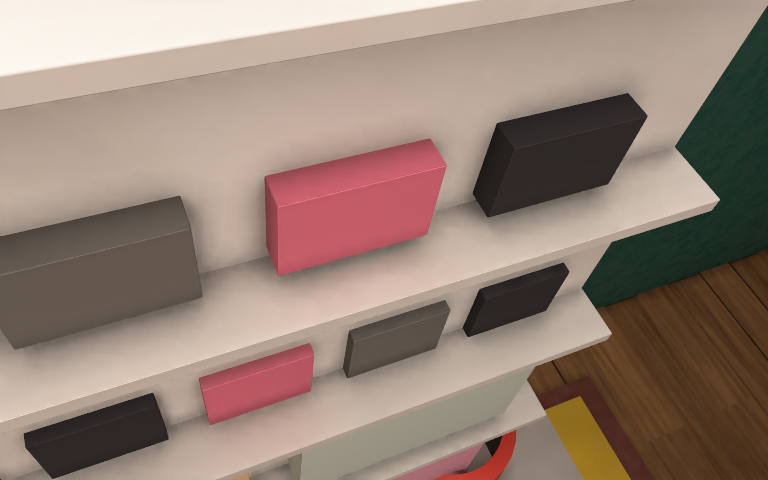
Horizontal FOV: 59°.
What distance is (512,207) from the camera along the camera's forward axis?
0.82m

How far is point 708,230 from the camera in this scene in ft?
6.98

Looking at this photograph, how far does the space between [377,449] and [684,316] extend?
146.2 centimetres

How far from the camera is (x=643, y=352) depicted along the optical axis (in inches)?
87.21

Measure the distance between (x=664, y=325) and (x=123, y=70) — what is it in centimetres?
222.3

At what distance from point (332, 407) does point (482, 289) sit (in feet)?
0.97

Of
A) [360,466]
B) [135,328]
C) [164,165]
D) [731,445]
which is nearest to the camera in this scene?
[164,165]

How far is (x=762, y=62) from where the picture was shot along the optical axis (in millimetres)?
1441

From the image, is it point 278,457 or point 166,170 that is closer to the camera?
point 166,170

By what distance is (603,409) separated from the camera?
206.3cm

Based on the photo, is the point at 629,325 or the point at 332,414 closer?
the point at 332,414

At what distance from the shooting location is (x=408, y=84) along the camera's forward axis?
2.093 ft

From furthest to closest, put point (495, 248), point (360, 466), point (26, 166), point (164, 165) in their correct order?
point (360, 466)
point (495, 248)
point (164, 165)
point (26, 166)

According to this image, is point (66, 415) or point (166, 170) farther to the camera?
point (66, 415)

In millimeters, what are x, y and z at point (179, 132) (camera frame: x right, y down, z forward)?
(-171, -90, 572)

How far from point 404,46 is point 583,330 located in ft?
2.49

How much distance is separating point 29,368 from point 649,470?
181.1cm

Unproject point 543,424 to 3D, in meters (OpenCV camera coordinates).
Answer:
(0.467, 0.540, 2.002)

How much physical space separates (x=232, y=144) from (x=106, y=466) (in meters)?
0.60

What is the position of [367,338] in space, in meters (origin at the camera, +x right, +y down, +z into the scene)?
(-0.024, 0.144, 1.000)

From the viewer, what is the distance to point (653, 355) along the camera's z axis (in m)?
2.21

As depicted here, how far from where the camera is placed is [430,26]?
1.484ft

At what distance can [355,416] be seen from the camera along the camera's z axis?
105.5 centimetres
